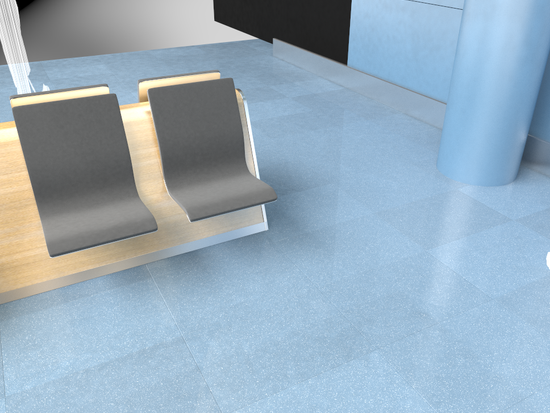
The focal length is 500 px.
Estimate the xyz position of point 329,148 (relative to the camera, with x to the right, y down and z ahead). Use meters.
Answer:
(0.46, -0.49, 4.25)

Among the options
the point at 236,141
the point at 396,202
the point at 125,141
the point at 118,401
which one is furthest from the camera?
the point at 396,202

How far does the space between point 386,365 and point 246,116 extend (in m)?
1.60

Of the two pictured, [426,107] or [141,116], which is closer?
[141,116]

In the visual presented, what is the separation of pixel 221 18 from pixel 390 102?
5.41 metres

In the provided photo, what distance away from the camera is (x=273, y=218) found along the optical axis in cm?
325

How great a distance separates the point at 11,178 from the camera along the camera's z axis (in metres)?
2.48

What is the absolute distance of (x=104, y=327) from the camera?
7.78ft

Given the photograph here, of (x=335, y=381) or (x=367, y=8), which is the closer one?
(x=335, y=381)

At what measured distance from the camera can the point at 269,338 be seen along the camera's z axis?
230 centimetres

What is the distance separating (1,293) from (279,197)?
5.84 feet

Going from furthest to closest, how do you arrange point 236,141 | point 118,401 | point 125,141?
point 236,141, point 125,141, point 118,401

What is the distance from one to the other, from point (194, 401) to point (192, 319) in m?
0.48

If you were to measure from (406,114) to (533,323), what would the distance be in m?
3.01

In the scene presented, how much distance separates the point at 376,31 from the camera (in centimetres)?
518

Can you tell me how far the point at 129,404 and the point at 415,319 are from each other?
4.40ft

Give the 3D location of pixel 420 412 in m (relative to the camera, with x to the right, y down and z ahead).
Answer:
(0.56, 0.80, 1.95)

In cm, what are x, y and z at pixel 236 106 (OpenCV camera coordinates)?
(-22, -57, 288)

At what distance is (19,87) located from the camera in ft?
10.9

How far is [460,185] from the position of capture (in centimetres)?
366

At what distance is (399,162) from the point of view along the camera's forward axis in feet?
13.2

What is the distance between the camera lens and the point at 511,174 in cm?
364

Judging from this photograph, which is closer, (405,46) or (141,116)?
(141,116)
